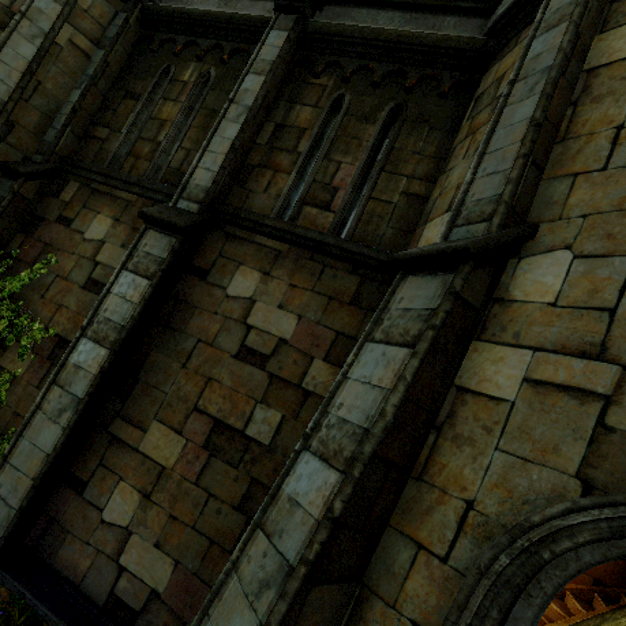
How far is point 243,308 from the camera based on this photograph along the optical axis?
6.34 m

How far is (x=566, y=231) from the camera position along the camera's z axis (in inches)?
159

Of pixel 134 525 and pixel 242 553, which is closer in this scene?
pixel 242 553

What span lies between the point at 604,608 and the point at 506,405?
6.84m

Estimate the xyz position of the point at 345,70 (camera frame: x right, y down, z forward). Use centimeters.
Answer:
(50, -402, 738)

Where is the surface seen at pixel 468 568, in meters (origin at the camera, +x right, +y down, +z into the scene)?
(1.04, 1.75, 3.09)

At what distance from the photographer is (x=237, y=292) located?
6.46 metres

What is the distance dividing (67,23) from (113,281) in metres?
5.65

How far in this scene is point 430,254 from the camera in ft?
13.5

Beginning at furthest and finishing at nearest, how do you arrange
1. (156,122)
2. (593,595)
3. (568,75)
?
1. (593,595)
2. (156,122)
3. (568,75)

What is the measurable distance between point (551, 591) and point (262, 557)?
205 cm

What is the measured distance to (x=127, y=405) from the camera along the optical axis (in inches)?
237

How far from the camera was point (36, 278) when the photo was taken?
7.18m

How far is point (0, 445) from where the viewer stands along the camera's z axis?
225 inches

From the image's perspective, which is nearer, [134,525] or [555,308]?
[555,308]

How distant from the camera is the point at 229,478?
545cm

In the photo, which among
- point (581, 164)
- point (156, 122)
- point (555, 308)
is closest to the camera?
point (555, 308)

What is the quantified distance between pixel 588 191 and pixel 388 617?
3.85 metres

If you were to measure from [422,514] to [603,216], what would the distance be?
9.35 ft

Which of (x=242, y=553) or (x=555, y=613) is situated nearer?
(x=242, y=553)

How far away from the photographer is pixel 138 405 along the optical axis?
6.00 meters

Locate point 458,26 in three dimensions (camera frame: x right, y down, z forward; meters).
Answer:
(2.23, -4.48, 7.16)

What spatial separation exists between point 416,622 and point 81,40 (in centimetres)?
1042
